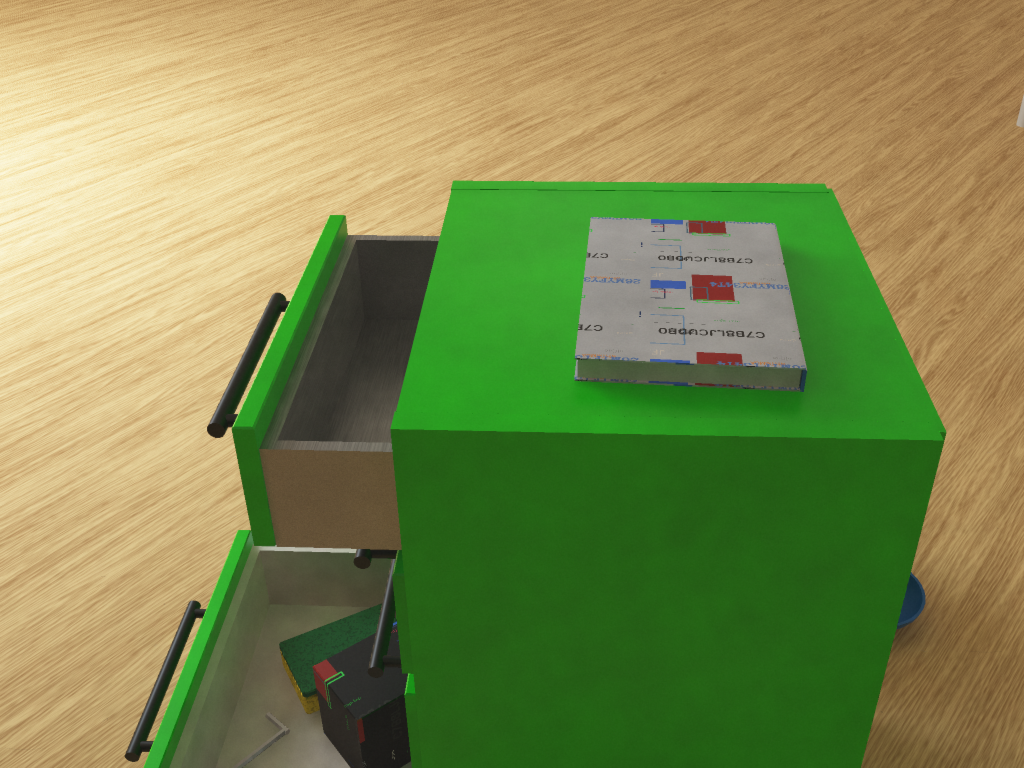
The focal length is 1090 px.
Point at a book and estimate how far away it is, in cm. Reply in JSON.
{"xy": [687, 306], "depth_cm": 60.2}
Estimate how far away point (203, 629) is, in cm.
85.8
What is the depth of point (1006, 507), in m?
1.272
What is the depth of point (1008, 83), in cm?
252.9
